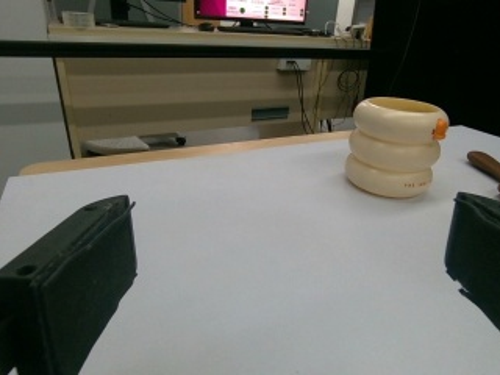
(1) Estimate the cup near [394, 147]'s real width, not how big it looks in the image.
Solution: 3.9 inches
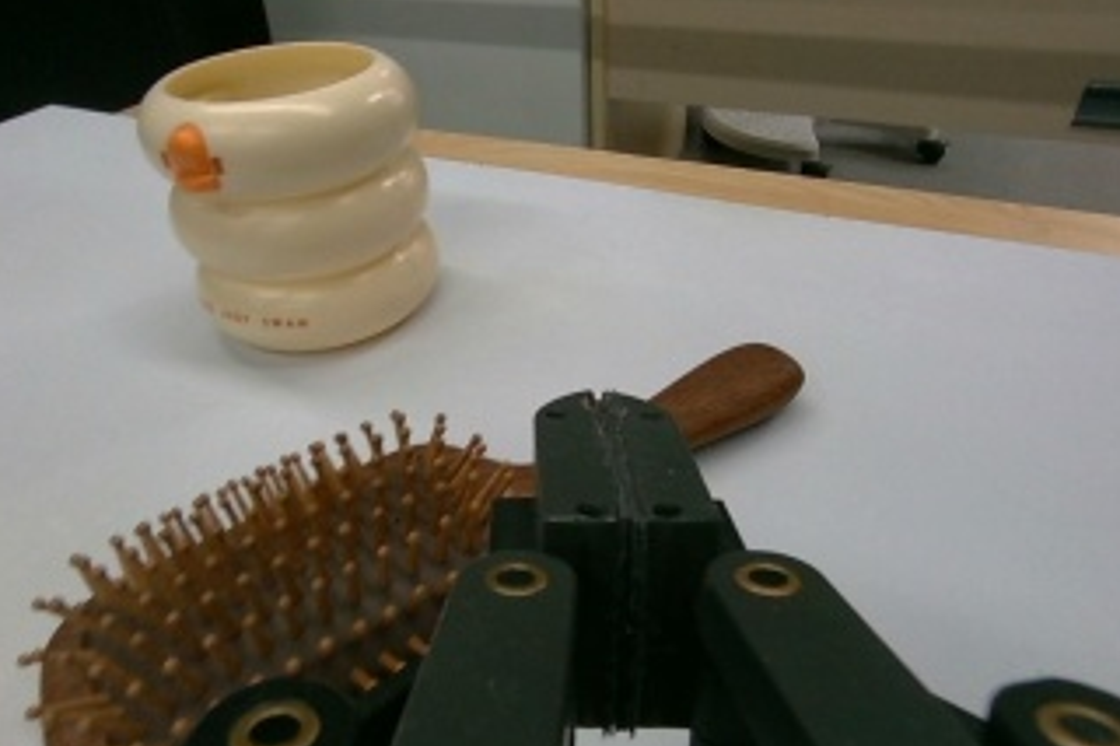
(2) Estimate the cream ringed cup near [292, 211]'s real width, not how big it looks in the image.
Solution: 3.7 inches
